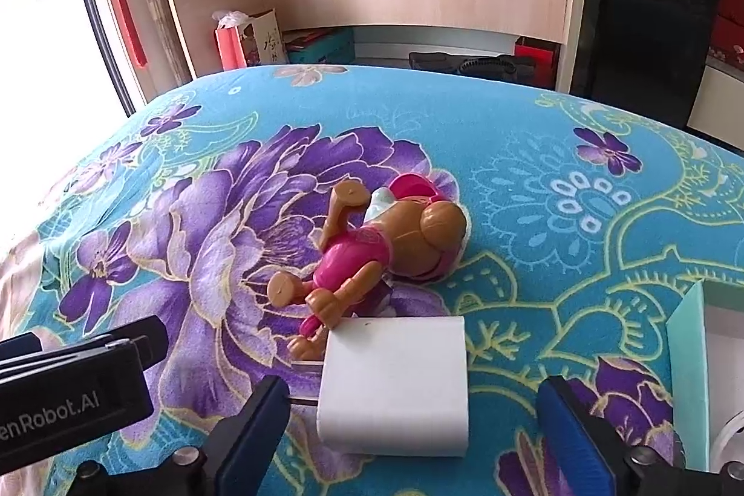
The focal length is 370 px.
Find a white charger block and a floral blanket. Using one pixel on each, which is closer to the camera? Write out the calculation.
White charger block: pixel (393, 394), depth: about 9.8 cm
Floral blanket: pixel (598, 211), depth: about 16.5 cm
Compare the depths: 9.8 < 16.5
Answer: white charger block
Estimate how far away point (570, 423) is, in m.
0.09
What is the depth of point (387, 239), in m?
0.12
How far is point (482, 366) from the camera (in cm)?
12.8
